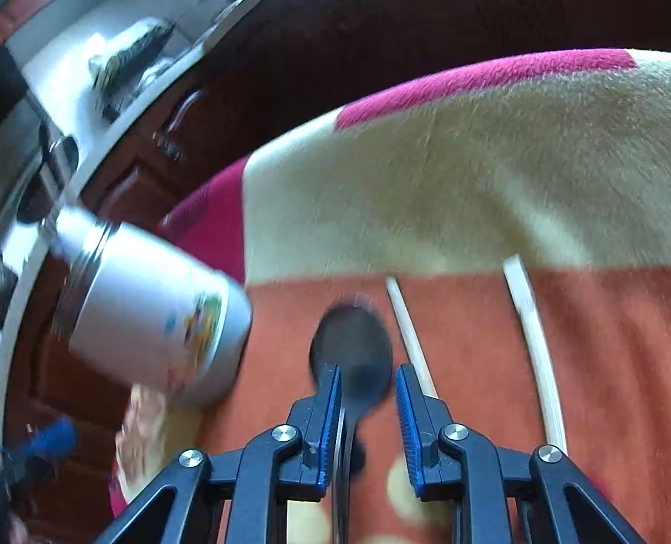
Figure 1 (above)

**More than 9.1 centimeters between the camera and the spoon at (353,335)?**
yep

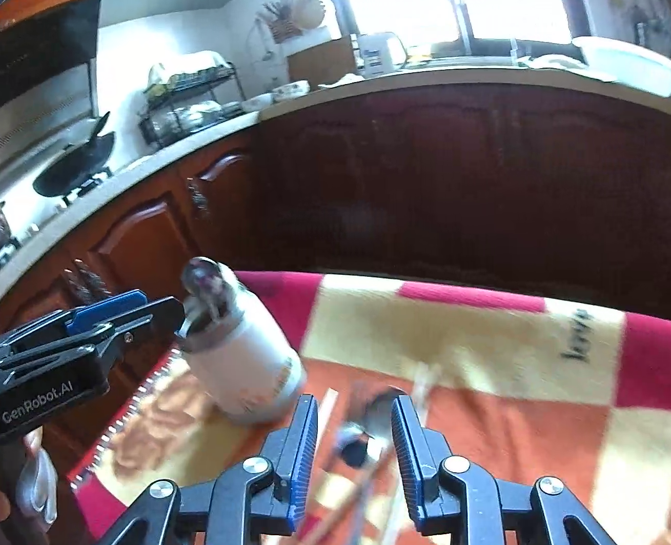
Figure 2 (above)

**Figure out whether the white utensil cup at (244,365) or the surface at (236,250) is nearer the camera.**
the white utensil cup at (244,365)

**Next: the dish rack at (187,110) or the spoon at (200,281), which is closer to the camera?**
the spoon

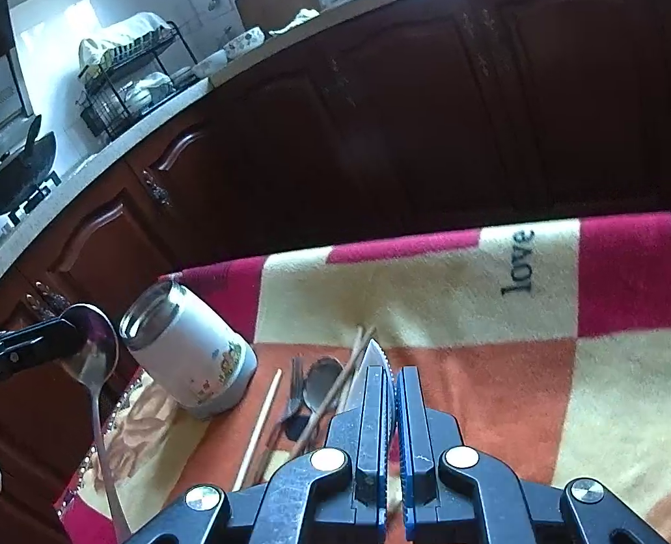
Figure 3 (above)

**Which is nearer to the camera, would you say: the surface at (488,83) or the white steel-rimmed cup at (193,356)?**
the white steel-rimmed cup at (193,356)

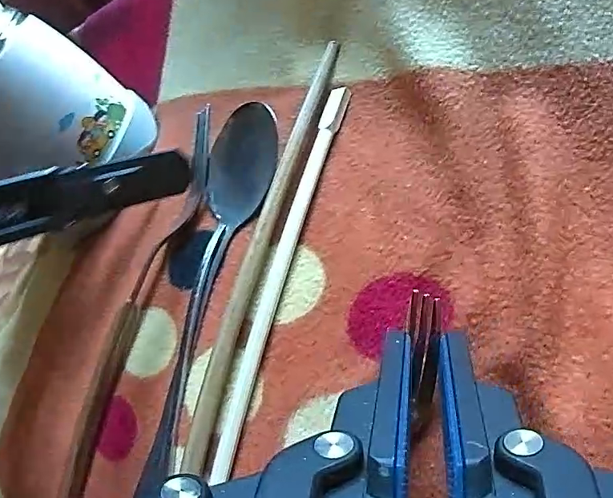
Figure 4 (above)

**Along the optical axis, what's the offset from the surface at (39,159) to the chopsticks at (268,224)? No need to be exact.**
-6 centimeters

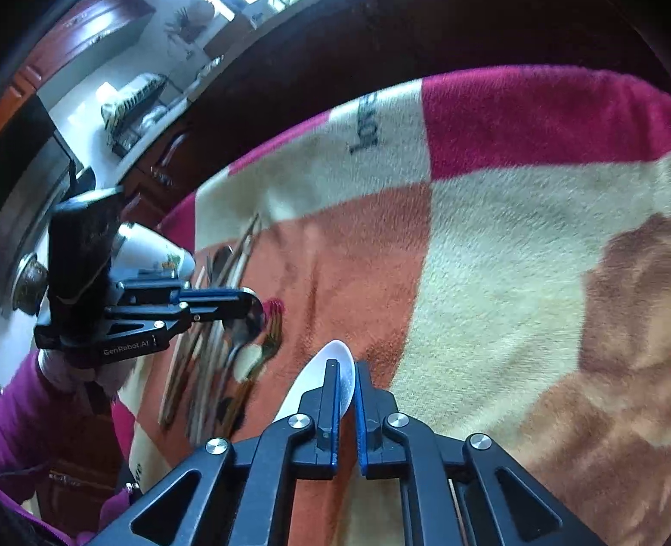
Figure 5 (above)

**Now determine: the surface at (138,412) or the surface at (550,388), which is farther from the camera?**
the surface at (138,412)

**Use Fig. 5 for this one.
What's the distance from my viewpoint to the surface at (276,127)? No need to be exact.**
98 centimeters

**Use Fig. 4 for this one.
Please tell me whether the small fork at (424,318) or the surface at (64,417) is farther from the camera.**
the surface at (64,417)

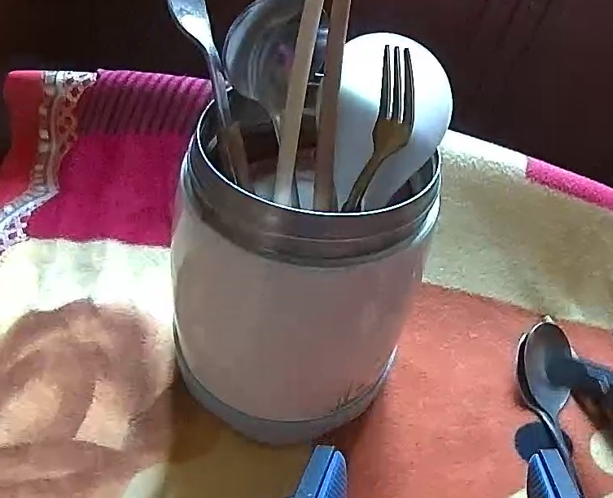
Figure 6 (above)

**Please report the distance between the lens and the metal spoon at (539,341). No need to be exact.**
26 centimeters

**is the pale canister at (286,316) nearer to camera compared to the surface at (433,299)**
yep

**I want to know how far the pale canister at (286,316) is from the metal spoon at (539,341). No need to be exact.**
17 centimeters

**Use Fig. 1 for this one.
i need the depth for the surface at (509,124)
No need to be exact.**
10 centimeters

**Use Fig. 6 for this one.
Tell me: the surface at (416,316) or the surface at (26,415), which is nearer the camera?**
the surface at (26,415)

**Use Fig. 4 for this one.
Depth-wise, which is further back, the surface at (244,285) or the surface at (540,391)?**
the surface at (244,285)

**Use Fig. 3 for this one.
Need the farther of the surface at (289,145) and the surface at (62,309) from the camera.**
the surface at (289,145)

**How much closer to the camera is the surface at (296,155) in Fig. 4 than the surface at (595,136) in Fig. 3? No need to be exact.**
57 centimeters

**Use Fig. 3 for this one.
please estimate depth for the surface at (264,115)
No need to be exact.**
115 centimeters

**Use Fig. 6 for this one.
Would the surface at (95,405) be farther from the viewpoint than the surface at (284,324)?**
yep

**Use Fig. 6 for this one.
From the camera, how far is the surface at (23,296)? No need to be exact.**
26 centimeters

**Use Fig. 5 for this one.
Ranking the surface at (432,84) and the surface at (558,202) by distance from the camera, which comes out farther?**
the surface at (432,84)

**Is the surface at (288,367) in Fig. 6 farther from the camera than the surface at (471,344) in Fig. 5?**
yep

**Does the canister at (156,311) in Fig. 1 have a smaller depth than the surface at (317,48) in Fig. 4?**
yep

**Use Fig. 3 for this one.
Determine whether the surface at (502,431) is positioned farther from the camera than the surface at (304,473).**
yep

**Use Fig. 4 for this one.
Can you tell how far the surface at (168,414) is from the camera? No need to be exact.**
18 centimeters

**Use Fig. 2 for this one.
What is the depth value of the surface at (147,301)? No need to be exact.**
19 centimeters

